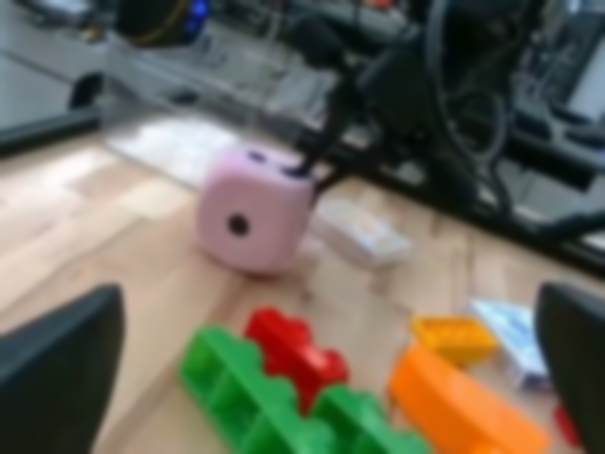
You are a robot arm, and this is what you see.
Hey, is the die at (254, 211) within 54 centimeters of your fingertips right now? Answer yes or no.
yes

